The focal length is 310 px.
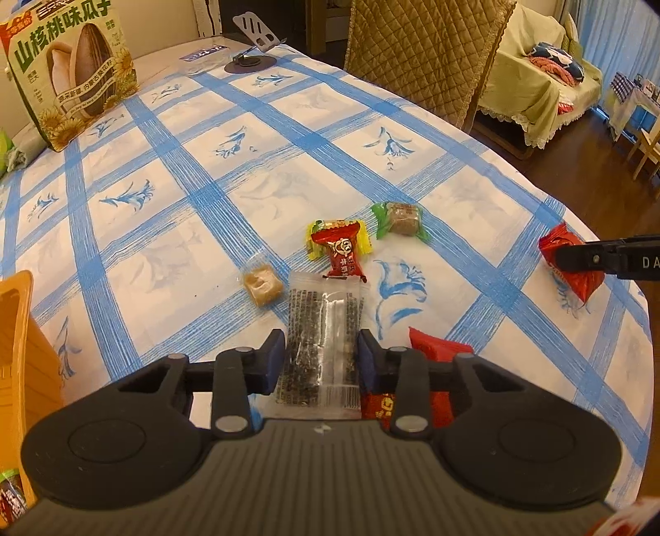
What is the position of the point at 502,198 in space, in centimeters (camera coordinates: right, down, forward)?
(17.1, -5.8, 25.2)

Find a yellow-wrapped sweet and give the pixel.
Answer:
(359, 235)

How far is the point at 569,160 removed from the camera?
1553mm

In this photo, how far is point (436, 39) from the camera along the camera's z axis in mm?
564

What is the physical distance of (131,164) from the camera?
0.913 feet

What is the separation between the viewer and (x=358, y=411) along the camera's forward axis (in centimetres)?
12.8

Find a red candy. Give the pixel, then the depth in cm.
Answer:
(342,258), 19.0 cm

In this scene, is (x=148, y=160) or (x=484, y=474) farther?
(x=148, y=160)

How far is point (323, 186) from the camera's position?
25.2 centimetres

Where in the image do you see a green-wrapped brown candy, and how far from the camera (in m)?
[400, 219], 0.214 m

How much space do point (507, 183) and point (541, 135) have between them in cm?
154.6

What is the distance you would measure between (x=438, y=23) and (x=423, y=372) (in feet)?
2.577

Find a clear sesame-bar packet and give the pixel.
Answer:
[321, 342]

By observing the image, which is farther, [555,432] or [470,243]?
[470,243]

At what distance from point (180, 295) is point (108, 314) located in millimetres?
63

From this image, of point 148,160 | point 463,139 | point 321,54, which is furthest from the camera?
point 321,54

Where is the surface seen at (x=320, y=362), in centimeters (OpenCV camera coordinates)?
(-0.1, 4.9, 14.2)

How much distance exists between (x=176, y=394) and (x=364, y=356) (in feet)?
0.245

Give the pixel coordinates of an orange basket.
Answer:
(21, 330)

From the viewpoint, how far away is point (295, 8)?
2.411ft

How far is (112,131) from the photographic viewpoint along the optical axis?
0.327m

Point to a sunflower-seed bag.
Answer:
[70, 70]

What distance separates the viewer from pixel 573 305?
18.9 centimetres
